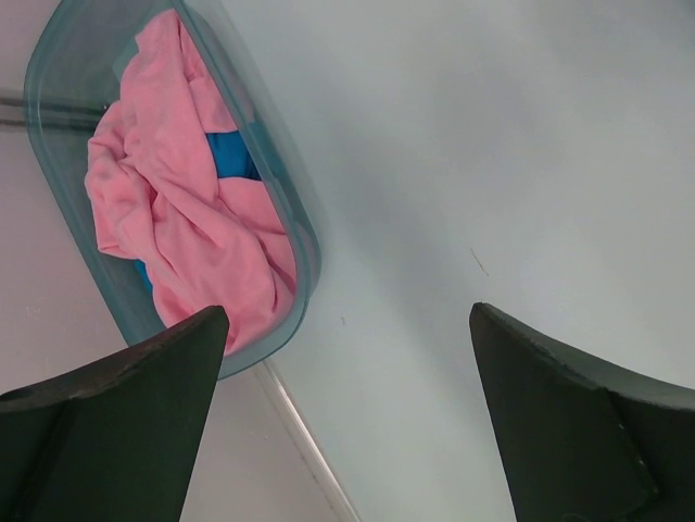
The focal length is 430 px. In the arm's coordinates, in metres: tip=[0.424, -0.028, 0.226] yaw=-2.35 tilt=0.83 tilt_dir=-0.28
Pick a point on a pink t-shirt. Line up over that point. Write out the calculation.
Pink t-shirt: at (185, 216)
Where the gripper would land: (471, 244)
Error right in the image ≈ -0.225 m
Error up in the image ≈ 0.020 m
Image right, in the arm's axes = (cos(yaw), sin(yaw)) = (cos(-2.35), sin(-2.35)) = (-0.703, -0.711)
Image up, in the arm's axes = (-sin(yaw), cos(yaw)) = (0.711, -0.703)
Move = error right × image right + error up × image up = -0.225 × (-0.703, -0.711) + 0.020 × (0.711, -0.703) = (0.172, 0.146) m
New position = tip + move = (0.424, -0.028) + (0.172, 0.146) = (0.596, 0.118) m
Length of the move = √(0.172² + 0.146²) = 0.226 m
Already lined up (within 0.02 m)? 0.226 ≥ 0.02, so no
